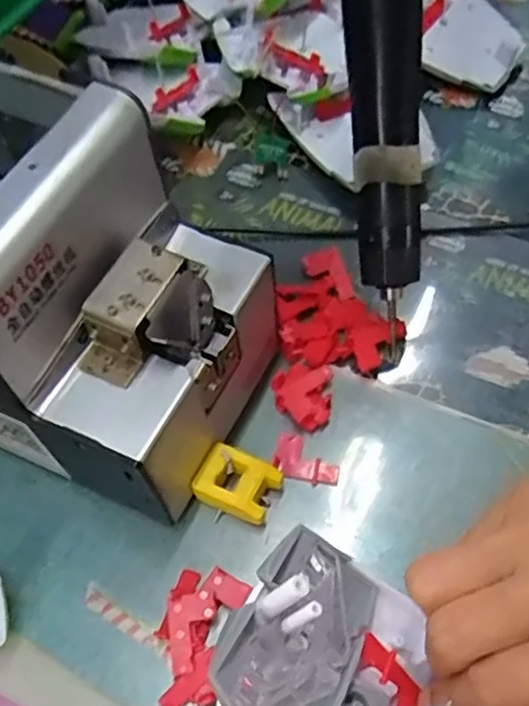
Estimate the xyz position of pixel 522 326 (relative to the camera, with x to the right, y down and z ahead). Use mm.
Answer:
(158, -14, 391)

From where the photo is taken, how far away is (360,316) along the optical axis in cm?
38.5

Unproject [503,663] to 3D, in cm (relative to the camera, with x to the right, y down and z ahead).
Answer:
(6.8, 8.7, 16.6)

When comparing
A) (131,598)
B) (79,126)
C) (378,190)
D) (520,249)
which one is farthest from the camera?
(520,249)

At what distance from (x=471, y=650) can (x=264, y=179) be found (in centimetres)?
36.3

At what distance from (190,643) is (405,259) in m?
0.229

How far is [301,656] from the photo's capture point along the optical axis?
182 mm

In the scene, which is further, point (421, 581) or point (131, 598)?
point (131, 598)

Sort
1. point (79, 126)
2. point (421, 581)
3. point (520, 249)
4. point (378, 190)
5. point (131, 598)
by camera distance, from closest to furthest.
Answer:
1. point (421, 581)
2. point (79, 126)
3. point (131, 598)
4. point (378, 190)
5. point (520, 249)

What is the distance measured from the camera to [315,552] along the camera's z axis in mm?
210

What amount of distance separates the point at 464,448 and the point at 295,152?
247 millimetres

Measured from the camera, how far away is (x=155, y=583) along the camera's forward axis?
312 millimetres

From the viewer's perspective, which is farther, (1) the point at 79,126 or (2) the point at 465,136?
(2) the point at 465,136

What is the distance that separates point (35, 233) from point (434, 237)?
0.263m

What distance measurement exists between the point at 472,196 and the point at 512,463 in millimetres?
196

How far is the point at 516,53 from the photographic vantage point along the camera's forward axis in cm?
80.9

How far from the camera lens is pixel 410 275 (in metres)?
0.364

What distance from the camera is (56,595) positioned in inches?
12.30

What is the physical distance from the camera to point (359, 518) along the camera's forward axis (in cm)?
32.6

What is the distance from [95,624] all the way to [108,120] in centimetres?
22.5

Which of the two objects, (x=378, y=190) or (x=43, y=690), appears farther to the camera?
(x=378, y=190)

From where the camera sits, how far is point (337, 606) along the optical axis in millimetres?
203

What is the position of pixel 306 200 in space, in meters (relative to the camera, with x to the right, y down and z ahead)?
(0.030, -0.098, 0.455)
